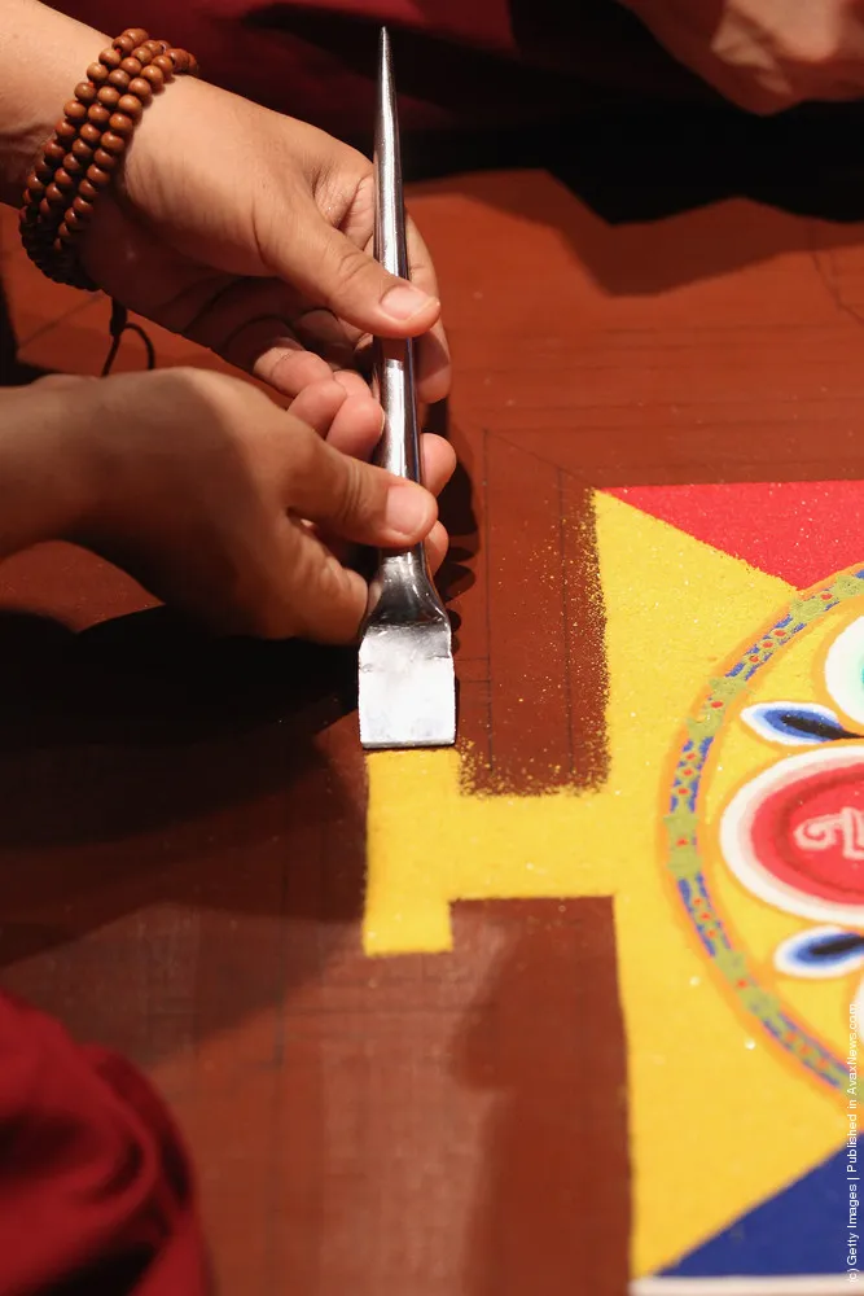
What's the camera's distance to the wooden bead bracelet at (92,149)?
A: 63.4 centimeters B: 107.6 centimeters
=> A
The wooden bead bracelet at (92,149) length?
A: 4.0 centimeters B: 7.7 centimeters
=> B
